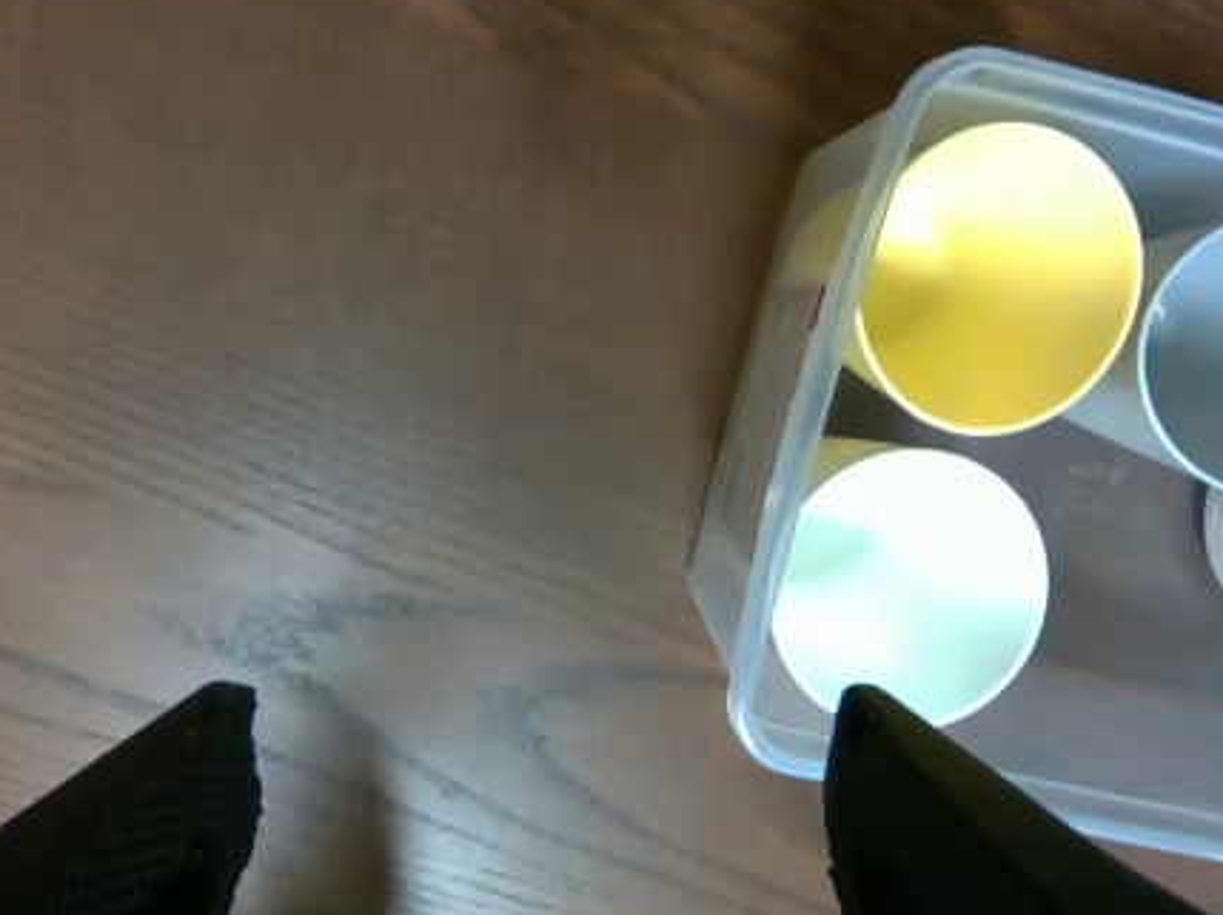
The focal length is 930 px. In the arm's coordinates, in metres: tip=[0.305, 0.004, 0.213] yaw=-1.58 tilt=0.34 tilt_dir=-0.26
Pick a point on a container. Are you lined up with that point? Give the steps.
Container: pixel (1158, 731)
Going straight down, the gripper lands at: (469, 421)
Offset right in the picture ≈ 0.265 m
Offset up in the picture ≈ -0.121 m
Picture right, in the arm's axes = (cos(yaw), sin(yaw)) = (cos(-1.58), sin(-1.58)) = (-0.009, -1.000)
Picture up, in the arm's axes = (-sin(yaw), cos(yaw)) = (1.000, -0.009)
Move = offset right × picture right + offset up × picture up = 0.265 × (-0.009, -1.000) + (-0.121) × (1.000, -0.009) = (-0.123, -0.264) m
New position = tip + move = (0.305, 0.004) + (-0.123, -0.264) = (0.182, -0.260) m
Length of the move = √((-0.123)² + (-0.264)²) = 0.291 m
Lined up (within 0.02 m)? 0.291 ≥ 0.02, so no
